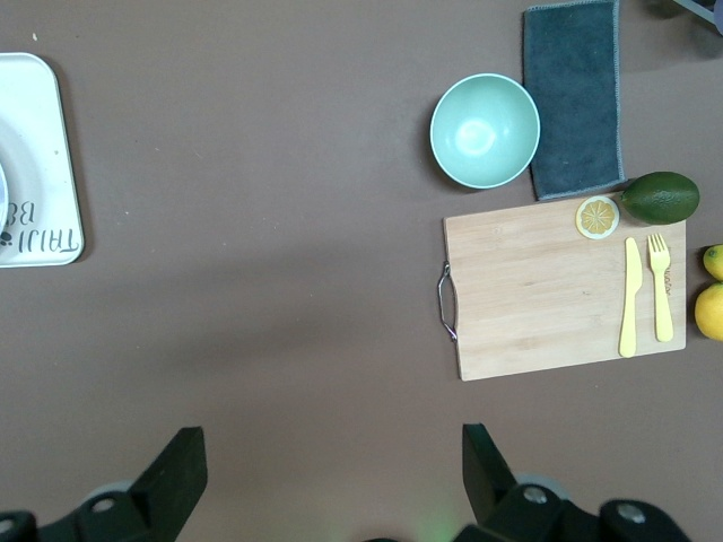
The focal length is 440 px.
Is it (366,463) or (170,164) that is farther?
(366,463)

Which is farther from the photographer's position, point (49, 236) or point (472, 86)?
point (49, 236)

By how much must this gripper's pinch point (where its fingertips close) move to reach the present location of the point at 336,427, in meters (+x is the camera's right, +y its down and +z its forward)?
(-0.030, 0.168, 0.478)

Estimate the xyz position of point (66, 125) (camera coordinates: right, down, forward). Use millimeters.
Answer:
(-385, -190, 559)

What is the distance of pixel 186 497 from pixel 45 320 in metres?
0.612

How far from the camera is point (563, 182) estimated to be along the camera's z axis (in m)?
0.585

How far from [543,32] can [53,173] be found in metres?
0.657

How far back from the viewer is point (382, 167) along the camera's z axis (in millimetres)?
579

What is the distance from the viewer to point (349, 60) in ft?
1.817

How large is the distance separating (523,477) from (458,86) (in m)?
0.570

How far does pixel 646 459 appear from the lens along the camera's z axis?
663 millimetres

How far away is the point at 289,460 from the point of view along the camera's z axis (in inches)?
25.55

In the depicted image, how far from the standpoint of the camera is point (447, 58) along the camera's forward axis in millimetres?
556

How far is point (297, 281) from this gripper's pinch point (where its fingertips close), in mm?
449

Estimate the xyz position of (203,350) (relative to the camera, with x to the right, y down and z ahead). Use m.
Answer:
(-0.226, 0.110, 0.617)

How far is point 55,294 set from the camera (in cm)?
59.8

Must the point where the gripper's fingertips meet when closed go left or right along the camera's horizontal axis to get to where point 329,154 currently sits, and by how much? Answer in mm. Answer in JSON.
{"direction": "left", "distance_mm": 35}

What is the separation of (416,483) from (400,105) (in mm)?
547

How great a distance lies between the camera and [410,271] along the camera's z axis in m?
0.605

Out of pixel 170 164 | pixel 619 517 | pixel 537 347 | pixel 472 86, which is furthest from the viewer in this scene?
pixel 537 347

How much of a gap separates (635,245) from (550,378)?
22.1 cm

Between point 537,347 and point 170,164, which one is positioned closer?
point 170,164

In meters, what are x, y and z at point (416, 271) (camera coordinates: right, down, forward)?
(0.072, -0.002, 0.605)

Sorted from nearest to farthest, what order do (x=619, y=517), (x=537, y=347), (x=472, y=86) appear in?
(x=619, y=517)
(x=472, y=86)
(x=537, y=347)

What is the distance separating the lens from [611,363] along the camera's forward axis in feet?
2.079

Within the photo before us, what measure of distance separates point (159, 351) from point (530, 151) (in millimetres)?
563

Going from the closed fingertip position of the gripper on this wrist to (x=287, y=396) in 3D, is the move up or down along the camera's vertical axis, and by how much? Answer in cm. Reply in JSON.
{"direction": "down", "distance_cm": 12.0}
